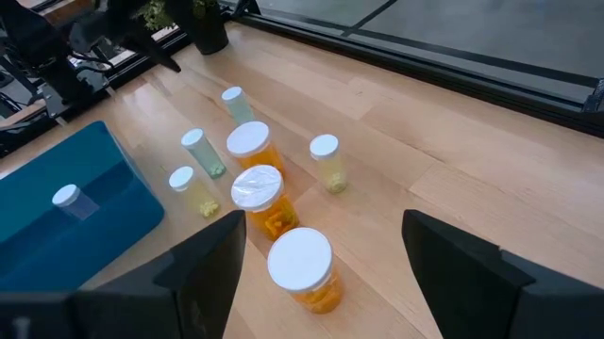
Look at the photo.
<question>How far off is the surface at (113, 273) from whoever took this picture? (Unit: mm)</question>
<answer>Estimated at 339 millimeters.</answer>
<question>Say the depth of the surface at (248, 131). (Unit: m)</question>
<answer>Roughly 0.327 meters from the viewpoint.</answer>
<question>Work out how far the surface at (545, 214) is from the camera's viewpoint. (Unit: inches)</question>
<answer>Close to 10.1 inches.</answer>
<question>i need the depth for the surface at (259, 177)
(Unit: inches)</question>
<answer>The depth is 10.9 inches.</answer>
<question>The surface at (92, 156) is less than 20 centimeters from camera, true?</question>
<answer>Nope.</answer>
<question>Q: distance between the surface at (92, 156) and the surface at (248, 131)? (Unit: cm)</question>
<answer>I get 28.4 centimeters.</answer>
